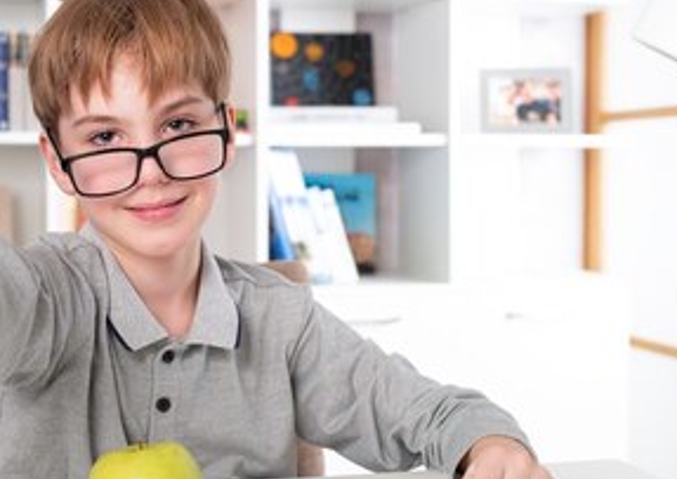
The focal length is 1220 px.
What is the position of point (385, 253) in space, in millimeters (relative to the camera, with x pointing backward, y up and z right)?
(-3400, -39, 131)

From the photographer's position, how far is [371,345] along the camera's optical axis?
4.67 ft

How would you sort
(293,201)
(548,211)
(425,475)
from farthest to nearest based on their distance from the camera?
1. (548,211)
2. (293,201)
3. (425,475)

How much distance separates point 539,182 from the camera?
356cm

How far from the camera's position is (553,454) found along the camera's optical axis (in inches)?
119

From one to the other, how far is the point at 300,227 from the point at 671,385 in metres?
1.14

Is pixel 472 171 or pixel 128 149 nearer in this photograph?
pixel 128 149

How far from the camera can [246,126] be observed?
294 centimetres

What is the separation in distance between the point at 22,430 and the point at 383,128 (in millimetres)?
1838

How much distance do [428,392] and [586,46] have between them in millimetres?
2478

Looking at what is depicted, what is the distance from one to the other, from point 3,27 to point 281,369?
206 centimetres

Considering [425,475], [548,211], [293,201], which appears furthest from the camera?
[548,211]

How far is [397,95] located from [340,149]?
217 millimetres

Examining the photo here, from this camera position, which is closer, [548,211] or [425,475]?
[425,475]

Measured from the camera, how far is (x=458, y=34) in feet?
9.97

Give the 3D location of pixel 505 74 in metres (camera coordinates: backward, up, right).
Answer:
(-3.34, 0.45, 0.46)

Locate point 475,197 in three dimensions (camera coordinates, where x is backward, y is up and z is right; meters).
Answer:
(-3.48, 0.12, 0.39)

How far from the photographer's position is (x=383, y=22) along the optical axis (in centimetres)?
338

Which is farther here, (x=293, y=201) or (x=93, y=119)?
(x=293, y=201)

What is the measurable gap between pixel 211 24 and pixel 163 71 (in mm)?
132

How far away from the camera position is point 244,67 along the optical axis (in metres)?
3.03

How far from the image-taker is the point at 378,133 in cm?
297

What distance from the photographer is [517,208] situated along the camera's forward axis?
3.54 m
